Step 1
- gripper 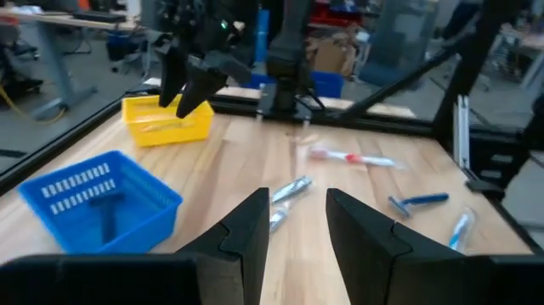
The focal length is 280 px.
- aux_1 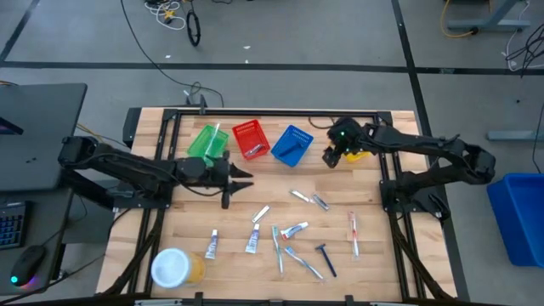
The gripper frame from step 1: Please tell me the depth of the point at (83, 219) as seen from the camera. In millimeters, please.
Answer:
Its depth is about 340 millimeters.
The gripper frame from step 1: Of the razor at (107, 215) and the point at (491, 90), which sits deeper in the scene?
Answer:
Looks like the point at (491, 90).
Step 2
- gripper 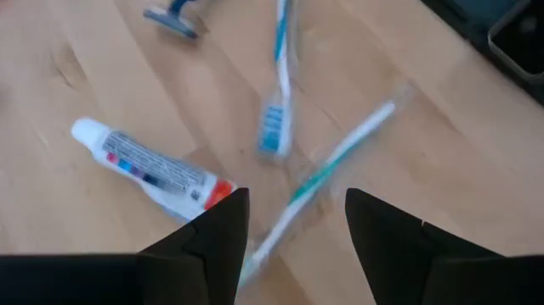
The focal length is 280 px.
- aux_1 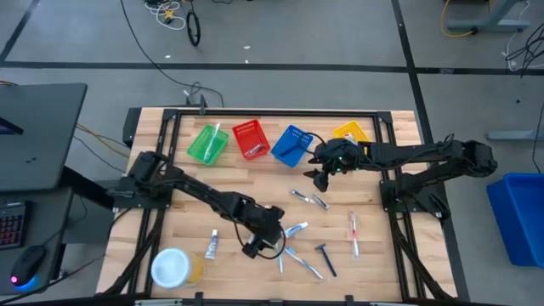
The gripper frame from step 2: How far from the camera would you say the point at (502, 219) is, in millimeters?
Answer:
That's 158 millimeters.
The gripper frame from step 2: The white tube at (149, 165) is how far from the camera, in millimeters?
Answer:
Somewhere near 150 millimeters.
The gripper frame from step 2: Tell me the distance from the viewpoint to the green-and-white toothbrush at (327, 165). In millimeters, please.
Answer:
Roughly 169 millimeters from the viewpoint.
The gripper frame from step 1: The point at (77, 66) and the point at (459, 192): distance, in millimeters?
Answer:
The distance is about 4025 millimeters.
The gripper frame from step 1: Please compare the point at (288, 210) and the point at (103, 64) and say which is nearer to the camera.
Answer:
Should be the point at (288, 210).
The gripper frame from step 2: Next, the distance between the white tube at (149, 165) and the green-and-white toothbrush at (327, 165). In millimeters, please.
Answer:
They're about 103 millimeters apart.
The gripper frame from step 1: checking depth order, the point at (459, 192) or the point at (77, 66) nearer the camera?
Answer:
It's the point at (459, 192).
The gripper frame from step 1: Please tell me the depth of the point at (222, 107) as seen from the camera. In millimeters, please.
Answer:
About 642 millimeters from the camera.
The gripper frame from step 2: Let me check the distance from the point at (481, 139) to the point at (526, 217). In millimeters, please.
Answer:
Close to 51 millimeters.
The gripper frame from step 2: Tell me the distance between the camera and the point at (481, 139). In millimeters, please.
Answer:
Somewhere near 175 millimeters.
